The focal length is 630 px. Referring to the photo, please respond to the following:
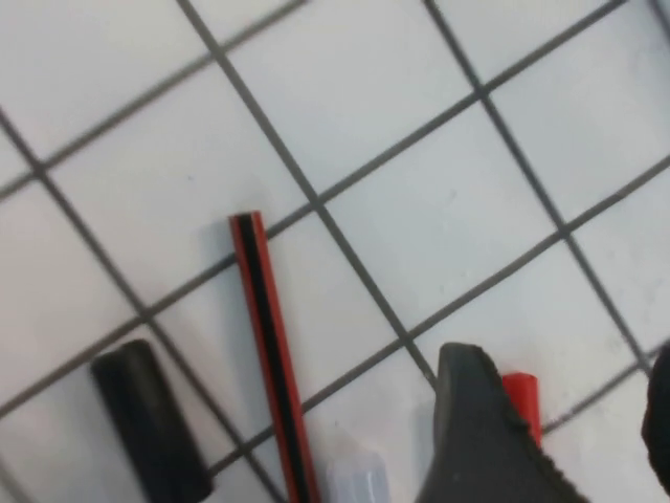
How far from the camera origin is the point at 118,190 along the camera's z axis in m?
0.14

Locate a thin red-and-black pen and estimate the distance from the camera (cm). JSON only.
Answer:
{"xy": [270, 346], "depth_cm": 14.6}

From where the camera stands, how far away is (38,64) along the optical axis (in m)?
0.14

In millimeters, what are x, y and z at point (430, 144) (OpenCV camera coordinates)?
(24, -28, 150)

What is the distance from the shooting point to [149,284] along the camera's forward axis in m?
0.15

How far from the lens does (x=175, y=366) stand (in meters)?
0.15

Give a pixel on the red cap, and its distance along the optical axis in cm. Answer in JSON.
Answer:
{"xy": [522, 402], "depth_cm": 15.2}

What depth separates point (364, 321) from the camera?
0.15 m

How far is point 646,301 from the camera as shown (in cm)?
16.0

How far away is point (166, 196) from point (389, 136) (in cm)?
5.3

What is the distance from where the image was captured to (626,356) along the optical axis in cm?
16.1

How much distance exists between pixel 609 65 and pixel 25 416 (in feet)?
0.52

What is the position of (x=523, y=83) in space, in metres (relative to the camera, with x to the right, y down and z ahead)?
(0.046, -0.042, 0.151)

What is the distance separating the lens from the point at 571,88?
0.15m

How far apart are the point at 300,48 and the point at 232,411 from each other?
8.6 centimetres

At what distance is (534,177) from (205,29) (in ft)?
0.28
